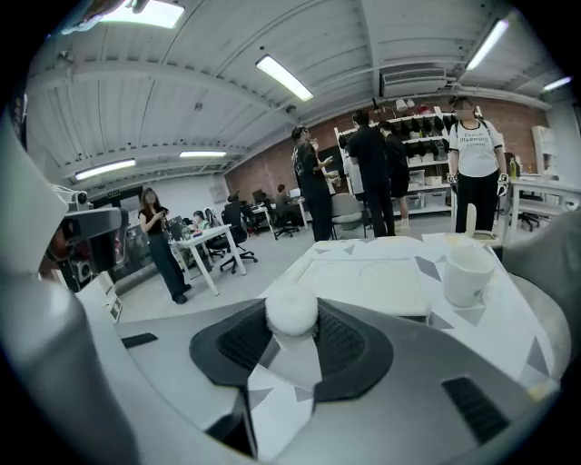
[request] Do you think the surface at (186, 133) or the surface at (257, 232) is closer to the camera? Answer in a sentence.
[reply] Comparing the surface at (186, 133) with the surface at (257, 232), the nearer to the camera is the surface at (186, 133).
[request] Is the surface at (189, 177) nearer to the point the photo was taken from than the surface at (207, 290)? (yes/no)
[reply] no
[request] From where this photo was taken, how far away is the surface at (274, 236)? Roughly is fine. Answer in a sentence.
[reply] The depth of the surface at (274, 236) is 3.4 metres.
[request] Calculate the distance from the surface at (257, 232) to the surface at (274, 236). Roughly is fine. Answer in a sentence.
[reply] As the crow flies, the surface at (257, 232) to the surface at (274, 236) is 1.4 metres.
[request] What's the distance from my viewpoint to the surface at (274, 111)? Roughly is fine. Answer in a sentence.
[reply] From where the picture was taken, the surface at (274, 111) is about 2.2 metres away.
